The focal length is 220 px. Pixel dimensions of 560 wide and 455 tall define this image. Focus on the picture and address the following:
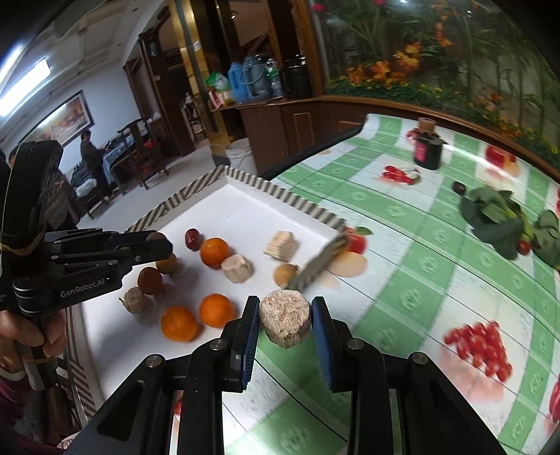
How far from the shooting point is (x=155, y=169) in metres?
2.691

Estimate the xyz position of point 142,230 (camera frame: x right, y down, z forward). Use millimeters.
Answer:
(-198, -27, 262)

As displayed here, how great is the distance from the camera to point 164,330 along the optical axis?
0.529ft

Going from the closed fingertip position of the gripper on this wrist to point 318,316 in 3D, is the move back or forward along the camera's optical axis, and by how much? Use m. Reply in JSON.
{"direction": "back", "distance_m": 0.029}

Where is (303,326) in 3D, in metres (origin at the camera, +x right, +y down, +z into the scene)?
(0.012, 0.040, 0.106)

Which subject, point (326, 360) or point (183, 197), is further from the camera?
point (183, 197)

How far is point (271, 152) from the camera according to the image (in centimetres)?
146.7

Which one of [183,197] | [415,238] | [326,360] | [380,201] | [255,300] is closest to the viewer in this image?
[326,360]

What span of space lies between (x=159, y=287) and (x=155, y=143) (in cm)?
319.4

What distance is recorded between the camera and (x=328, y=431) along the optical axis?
0.110 metres

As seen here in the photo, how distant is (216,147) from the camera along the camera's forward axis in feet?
6.690

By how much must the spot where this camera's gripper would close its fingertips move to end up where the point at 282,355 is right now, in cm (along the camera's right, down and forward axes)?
(-0.1, 4.9, 3.0)

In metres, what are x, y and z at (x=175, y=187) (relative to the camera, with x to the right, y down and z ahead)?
(-1.248, -0.719, 2.245)

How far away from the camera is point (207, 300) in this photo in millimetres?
175

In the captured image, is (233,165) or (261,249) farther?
(233,165)

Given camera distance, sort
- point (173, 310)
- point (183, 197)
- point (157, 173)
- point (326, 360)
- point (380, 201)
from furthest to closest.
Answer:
point (157, 173) → point (183, 197) → point (380, 201) → point (173, 310) → point (326, 360)

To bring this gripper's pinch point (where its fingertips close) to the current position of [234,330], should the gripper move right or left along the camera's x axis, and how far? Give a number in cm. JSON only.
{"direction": "left", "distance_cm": 2.2}

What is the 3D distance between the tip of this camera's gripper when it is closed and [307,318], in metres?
0.025

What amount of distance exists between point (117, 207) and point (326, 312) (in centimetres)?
335.8

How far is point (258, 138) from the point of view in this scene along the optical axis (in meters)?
1.450

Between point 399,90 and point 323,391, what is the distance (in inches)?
49.93

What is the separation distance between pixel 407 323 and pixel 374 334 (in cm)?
3.2

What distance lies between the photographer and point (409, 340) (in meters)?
0.144

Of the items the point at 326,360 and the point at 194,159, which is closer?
the point at 326,360

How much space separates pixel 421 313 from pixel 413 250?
75 mm

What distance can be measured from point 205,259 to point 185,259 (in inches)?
1.75

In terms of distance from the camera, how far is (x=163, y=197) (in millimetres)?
2132
